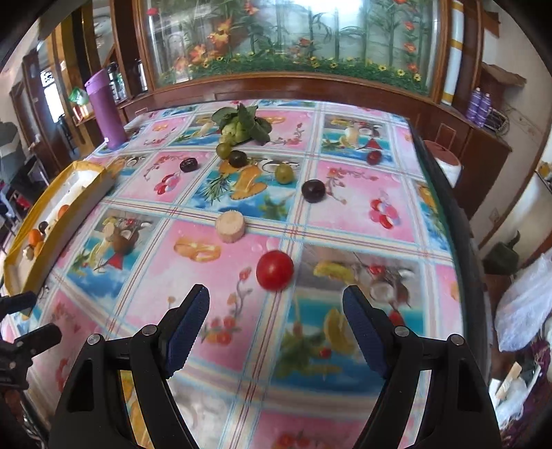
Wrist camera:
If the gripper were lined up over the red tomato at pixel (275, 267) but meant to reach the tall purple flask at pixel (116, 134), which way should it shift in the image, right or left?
left
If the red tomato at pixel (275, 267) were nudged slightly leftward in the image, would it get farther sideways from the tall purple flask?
no
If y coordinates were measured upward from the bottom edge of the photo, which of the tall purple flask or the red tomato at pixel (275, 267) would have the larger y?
the tall purple flask
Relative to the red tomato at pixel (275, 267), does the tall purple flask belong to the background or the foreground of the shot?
the background
